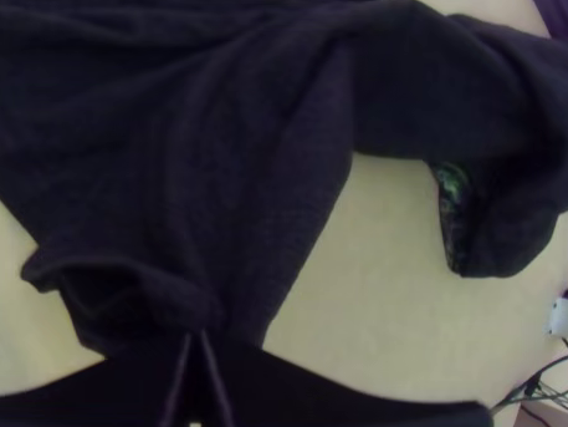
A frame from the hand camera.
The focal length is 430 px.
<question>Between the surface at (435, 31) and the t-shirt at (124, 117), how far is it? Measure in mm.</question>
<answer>roughly 201 millimetres</answer>
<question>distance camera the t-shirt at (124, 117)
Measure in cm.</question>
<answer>Maybe 20.1 centimetres.</answer>
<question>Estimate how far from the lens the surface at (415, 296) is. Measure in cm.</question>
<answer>It's roughly 35.0 centimetres from the lens.</answer>
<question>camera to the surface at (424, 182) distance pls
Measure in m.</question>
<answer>Estimated at 0.344 metres.</answer>
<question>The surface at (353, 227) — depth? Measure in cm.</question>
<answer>Looks like 30.6 centimetres.</answer>
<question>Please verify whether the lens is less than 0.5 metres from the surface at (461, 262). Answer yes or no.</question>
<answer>Yes</answer>
